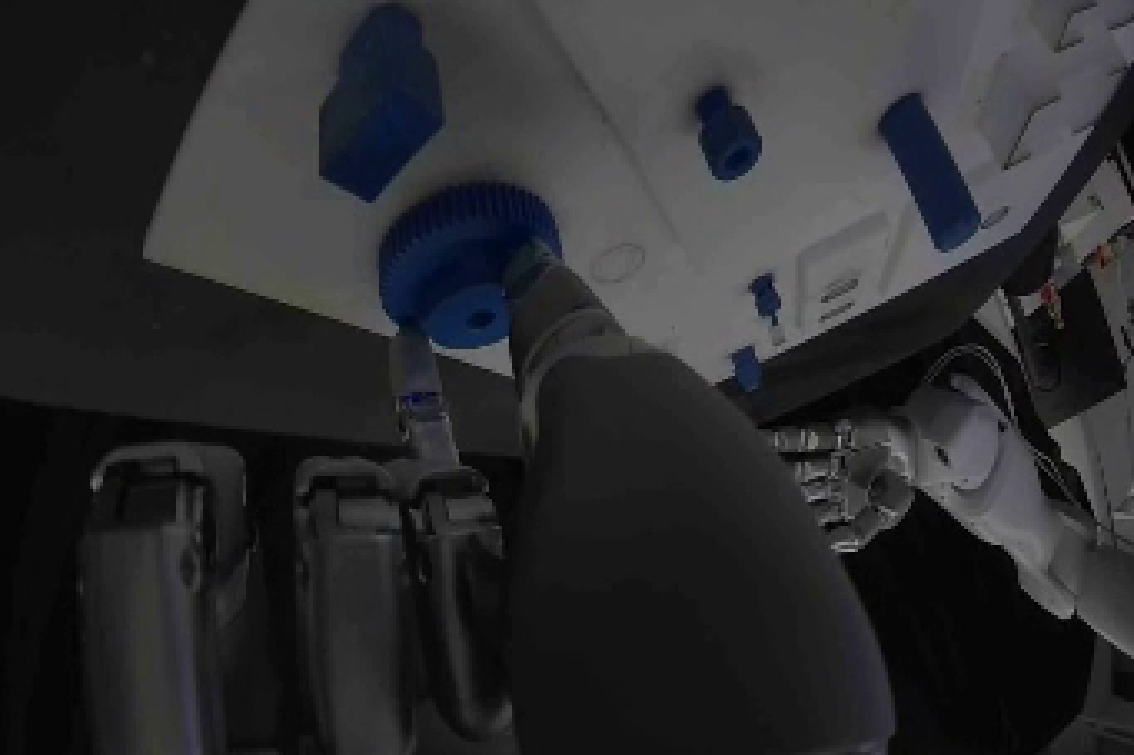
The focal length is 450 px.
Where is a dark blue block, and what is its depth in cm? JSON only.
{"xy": [387, 101], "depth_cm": 6.4}
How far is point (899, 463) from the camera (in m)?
0.351
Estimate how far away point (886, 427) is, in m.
0.351
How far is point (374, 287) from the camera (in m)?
0.152
